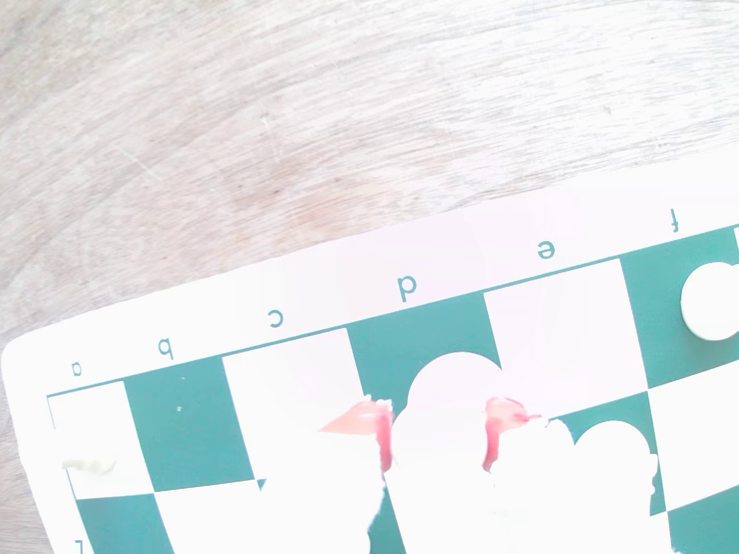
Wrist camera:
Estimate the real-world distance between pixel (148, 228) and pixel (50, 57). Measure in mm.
91 mm
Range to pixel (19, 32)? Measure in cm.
20.0 cm
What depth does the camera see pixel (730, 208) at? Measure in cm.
15.2 cm
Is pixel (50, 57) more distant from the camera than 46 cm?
nope
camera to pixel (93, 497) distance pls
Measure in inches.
7.2 in
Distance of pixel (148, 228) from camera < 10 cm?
nope
